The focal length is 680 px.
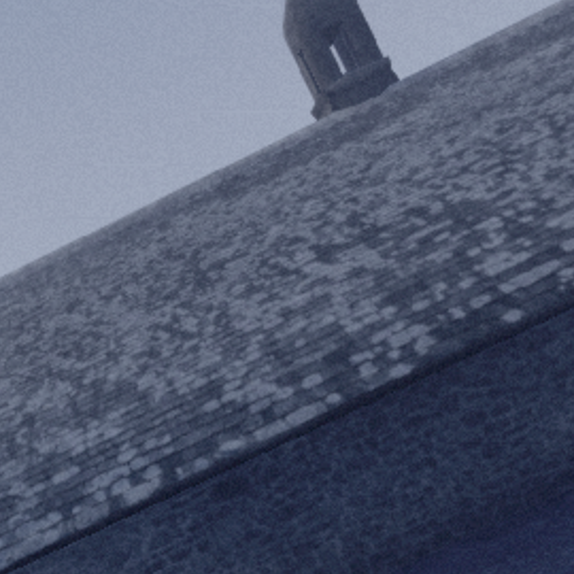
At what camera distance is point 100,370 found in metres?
13.5

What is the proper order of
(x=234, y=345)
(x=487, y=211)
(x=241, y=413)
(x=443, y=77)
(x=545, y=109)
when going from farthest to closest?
(x=443, y=77) > (x=545, y=109) > (x=487, y=211) > (x=234, y=345) > (x=241, y=413)

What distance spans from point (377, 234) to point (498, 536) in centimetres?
647

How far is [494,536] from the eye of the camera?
11.1 metres

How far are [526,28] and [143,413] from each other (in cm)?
1431

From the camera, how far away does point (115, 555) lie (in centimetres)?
1064

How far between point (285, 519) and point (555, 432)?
466 cm

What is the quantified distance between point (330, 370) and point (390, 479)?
2.09m

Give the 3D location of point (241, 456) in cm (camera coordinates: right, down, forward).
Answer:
(-76, 282, 1104)

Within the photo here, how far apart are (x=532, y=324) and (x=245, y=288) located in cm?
542

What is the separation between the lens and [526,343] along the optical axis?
1220cm

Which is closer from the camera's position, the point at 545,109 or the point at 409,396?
the point at 409,396

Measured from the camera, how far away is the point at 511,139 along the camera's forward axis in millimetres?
16573

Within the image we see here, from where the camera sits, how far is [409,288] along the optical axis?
13323 mm

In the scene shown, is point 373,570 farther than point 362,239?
No

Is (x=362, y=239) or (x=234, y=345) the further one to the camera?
(x=362, y=239)

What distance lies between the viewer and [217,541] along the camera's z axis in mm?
10928

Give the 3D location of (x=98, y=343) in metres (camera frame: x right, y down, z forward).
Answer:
(-4.04, 1.21, 14.20)

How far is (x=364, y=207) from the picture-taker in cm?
1588

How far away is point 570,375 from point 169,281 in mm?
8122

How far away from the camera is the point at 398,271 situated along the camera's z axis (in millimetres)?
13766

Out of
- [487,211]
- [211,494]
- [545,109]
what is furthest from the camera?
[545,109]

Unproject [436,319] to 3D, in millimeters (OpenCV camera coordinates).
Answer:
(2479, 681, 12527)
